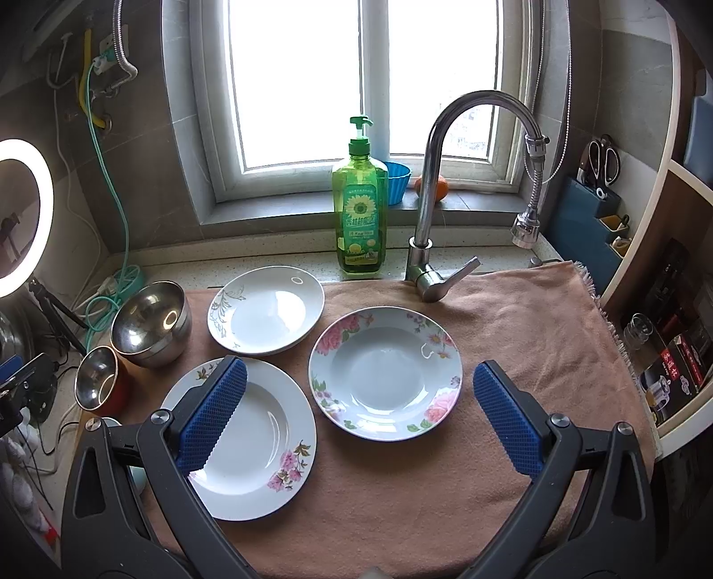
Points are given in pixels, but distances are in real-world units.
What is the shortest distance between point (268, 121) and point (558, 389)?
0.750m

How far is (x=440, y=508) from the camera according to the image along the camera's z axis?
0.201 m

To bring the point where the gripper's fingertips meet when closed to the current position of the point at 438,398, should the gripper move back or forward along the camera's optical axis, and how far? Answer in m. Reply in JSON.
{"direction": "forward", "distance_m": 0.148}

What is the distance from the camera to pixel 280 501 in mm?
191

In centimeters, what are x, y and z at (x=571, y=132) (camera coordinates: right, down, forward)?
(46.4, -32.3, 39.2)

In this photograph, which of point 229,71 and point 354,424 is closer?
point 354,424

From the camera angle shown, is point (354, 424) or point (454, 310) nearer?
point (354, 424)

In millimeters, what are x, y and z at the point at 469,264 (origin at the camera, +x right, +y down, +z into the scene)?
(161, -24, 375)

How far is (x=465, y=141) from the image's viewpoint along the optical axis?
0.621 metres

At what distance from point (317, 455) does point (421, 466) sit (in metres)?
0.113

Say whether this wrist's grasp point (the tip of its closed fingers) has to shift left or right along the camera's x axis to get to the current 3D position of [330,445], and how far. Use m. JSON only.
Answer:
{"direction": "left", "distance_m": 0.031}

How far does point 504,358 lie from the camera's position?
0.330 meters

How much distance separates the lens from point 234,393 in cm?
9.9

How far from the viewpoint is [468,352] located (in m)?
0.345

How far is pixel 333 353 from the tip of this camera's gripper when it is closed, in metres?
0.209

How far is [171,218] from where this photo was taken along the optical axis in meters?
0.504

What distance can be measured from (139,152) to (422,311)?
0.633 m

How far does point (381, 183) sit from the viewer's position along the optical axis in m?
0.410

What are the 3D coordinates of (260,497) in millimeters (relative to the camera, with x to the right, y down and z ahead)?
(-96, 214, 195)

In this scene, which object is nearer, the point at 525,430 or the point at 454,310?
the point at 525,430

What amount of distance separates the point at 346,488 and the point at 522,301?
0.387 m

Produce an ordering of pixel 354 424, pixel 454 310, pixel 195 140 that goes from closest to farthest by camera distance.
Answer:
pixel 354 424
pixel 454 310
pixel 195 140

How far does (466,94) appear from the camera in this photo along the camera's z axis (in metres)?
0.263

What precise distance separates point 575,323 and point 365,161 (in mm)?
447

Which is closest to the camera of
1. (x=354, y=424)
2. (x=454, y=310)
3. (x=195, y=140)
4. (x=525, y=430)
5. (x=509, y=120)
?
(x=525, y=430)

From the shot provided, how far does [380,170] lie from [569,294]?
414mm

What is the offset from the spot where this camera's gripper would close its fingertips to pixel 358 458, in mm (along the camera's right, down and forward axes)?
(-1, 153, 121)
